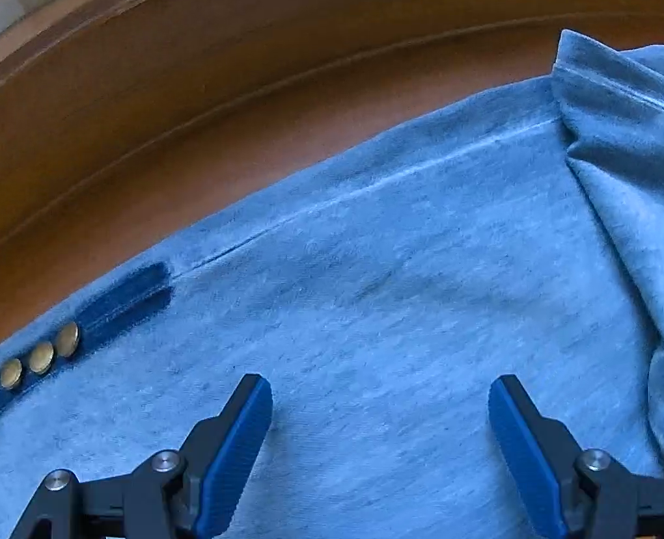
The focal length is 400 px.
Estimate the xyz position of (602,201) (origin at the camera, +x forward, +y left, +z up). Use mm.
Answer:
(151, -122, 32)

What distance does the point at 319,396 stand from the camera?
0.141m

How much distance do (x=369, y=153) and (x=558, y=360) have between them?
0.390 feet

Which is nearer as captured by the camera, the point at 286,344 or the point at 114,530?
the point at 114,530

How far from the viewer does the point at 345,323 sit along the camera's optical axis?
15.1cm

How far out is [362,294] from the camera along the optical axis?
0.504ft

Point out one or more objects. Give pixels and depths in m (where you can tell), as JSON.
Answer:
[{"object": "light blue jeans", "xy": [391, 321], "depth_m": 0.149}, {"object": "wooden desk", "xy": [260, 132]}]

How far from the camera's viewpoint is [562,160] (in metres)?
0.167

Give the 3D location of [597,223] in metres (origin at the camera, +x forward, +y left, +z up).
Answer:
(0.155, -0.121, 0.022)

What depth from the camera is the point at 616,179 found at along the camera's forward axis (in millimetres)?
151

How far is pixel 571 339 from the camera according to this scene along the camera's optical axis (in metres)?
0.137

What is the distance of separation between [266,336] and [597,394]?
132 mm

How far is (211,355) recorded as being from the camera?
150mm

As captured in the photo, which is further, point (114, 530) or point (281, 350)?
point (281, 350)

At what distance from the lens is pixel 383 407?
0.137 m

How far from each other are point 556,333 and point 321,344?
3.62 inches
